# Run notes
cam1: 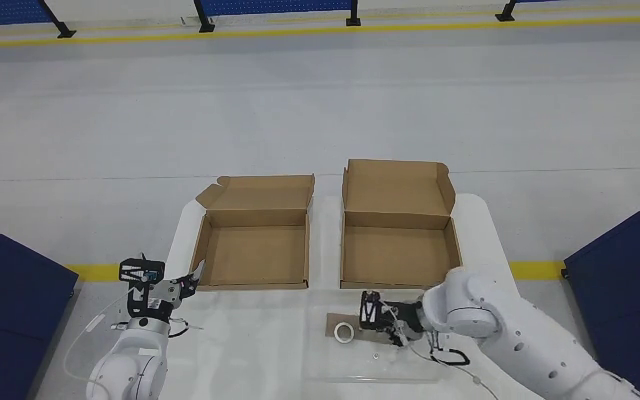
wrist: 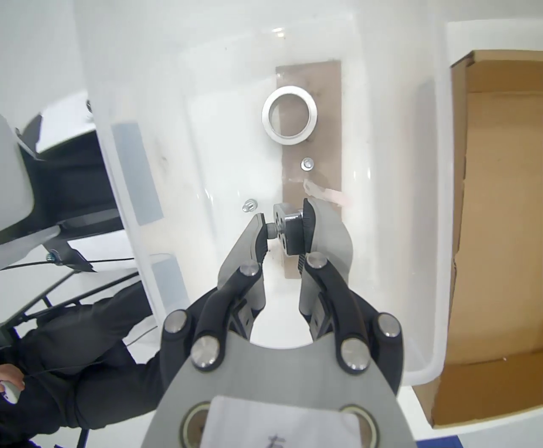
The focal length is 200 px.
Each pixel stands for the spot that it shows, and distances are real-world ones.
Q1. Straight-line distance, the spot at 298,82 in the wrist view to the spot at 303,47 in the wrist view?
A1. ~3.0 cm

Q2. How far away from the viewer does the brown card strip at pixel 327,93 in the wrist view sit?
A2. ~18.9 cm

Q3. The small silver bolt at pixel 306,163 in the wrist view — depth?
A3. ~20.3 cm

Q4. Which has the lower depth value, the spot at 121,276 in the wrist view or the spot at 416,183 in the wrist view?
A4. The spot at 416,183 in the wrist view

